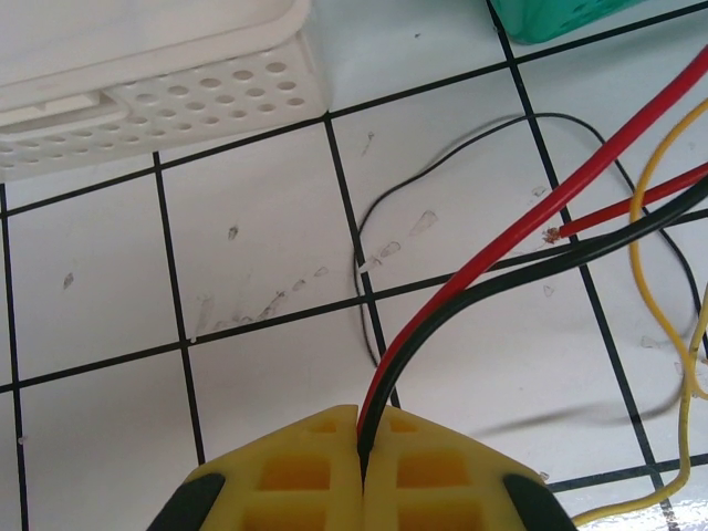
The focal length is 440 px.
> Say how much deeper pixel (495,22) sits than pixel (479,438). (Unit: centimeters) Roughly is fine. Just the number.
3
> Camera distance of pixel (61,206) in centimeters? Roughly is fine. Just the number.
25
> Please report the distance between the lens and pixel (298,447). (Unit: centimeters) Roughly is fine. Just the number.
7
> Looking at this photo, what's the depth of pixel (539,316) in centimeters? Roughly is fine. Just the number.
20
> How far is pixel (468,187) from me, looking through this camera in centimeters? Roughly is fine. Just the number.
22
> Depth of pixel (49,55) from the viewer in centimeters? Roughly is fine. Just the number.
27
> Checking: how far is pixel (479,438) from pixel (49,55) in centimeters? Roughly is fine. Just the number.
33
